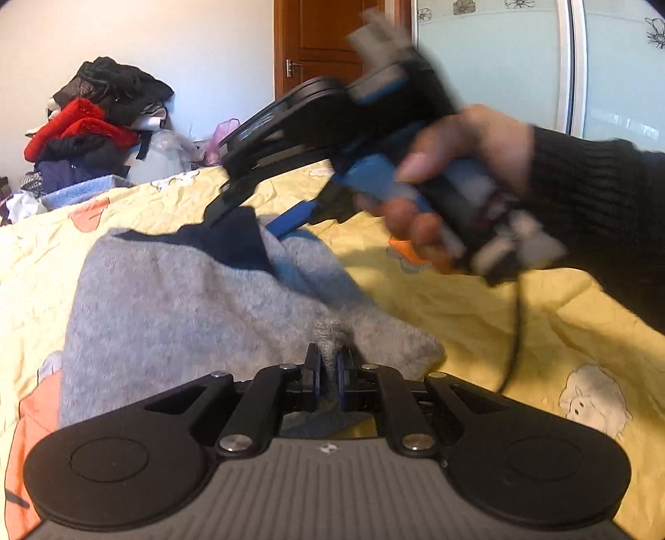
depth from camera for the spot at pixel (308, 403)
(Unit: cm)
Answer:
about 9.4 cm
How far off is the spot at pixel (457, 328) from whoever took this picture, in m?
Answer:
about 0.209 m
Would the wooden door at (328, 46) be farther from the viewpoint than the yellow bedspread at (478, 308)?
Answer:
yes
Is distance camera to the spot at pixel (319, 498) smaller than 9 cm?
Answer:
yes
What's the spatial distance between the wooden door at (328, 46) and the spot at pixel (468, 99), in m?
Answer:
about 1.529 m
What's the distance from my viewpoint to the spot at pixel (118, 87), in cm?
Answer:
about 121.5 cm
